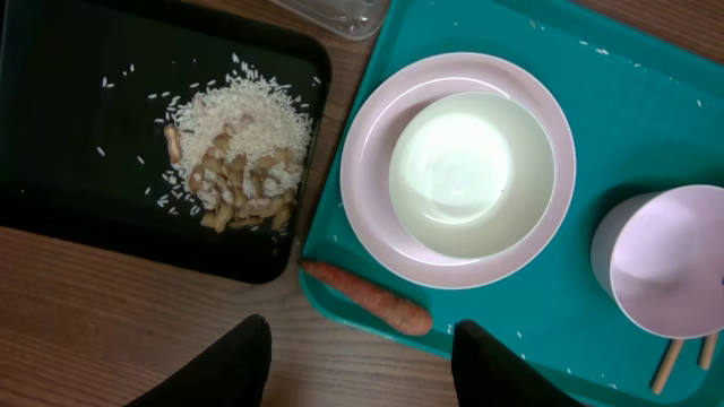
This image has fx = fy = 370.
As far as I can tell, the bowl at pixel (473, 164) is 30.0 centimeters from the camera.
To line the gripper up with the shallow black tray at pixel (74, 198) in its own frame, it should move 24.1 centimeters left and 5.7 centimeters down.
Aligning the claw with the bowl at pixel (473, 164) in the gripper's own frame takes 9.0 centimeters right and 3.0 centimeters down.
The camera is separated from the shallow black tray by 30.4 centimeters.
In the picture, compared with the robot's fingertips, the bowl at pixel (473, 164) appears higher.
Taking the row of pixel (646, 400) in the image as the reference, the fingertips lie above it.
